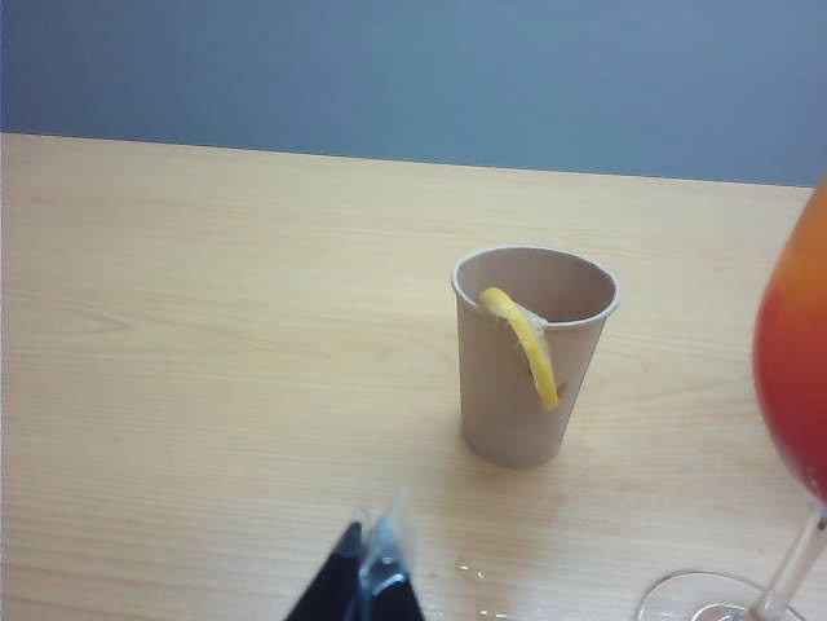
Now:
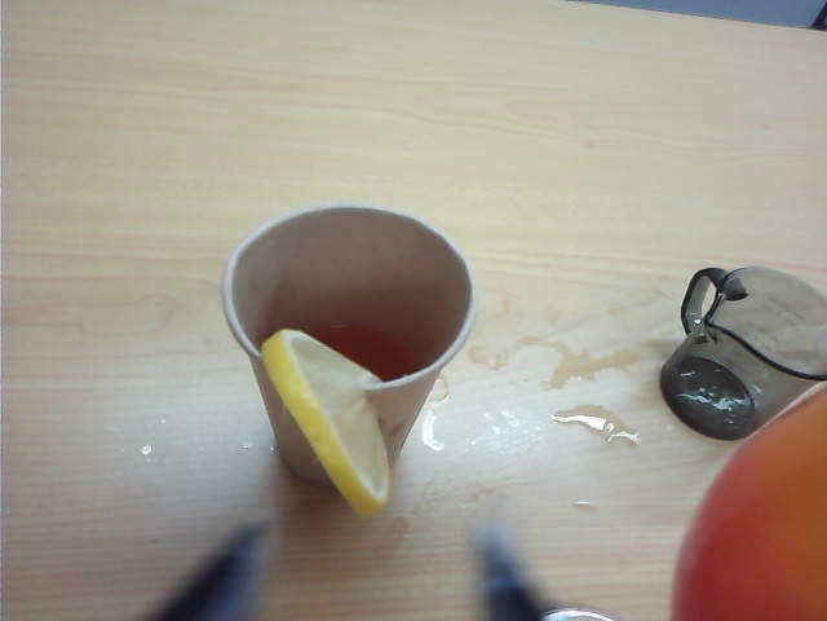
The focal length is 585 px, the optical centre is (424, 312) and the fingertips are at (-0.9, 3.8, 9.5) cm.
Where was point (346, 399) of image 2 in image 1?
[534, 326]
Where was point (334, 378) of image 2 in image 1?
[527, 314]
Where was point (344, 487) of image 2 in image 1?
[536, 368]
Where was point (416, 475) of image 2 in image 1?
[572, 468]
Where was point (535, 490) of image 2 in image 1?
[676, 490]
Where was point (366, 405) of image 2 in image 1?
[544, 335]
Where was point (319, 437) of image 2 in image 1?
[524, 332]
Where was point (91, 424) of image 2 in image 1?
[332, 409]
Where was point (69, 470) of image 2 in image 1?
[314, 432]
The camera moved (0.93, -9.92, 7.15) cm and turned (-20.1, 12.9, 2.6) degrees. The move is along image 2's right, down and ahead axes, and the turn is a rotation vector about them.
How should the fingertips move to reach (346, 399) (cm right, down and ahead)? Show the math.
Match in image 1: (534, 326)
Lens distortion: small
With the camera's turn undone = (534, 326) rotated by (20.1, -12.9, -2.6) degrees = (398, 112)
Disparity in y = 112 - 399 = -287 px
Pixels from centre = 112 - 312 = -200 px
Depth = (focal length · move down - pixels from centre · move ahead) / disparity = (585 · (-9.92) - (-200) · 7.15) / (-287) = (-5803.2 - (-1430)) / (-287) = -4373.2 / (-287) = 15.2 cm
Right of the camera = (x - centre x) · depth / focal length = (346 - 424) · 15.2 / 585 = -2.0 cm
Down from the camera = (y - centre y) · depth / focal length = (399 - 312) · 15.2 / 585 = 2.3 cm
Offset = (right, down, depth) - fingertips = (-2.0, 2.3, 15.2) - (-0.9, 3.8, 9.5) = (-1.1, -1.5, 5.7) cm
Between the fingers? no
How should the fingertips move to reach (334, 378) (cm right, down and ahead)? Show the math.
Match in image 1: (527, 314)
Lens distortion: small
With the camera's turn undone = (527, 314) rotated by (20.1, -12.9, -2.6) degrees = (390, 99)
Disparity in y = 99 - 378 = -279 px
Pixels from centre = 99 - 312 = -213 px
Depth = (focal length · move down - pixels from centre · move ahead) / disparity = (585 · (-9.92) - (-213) · 7.15) / (-279) = (-5803.2 - (-1522.95)) / (-279) = -4280.25 / (-279) = 15.3 cm
Right of the camera = (x - centre x) · depth / focal length = (334 - 424) · 15.3 / 585 = -2.4 cm
Down from the camera = (y - centre y) · depth / focal length = (378 - 312) · 15.3 / 585 = 1.7 cm
Offset = (right, down, depth) - fingertips = (-2.4, 1.7, 15.3) - (-0.9, 3.8, 9.5) = (-1.5, -2.1, 5.8) cm
Between the fingers? no
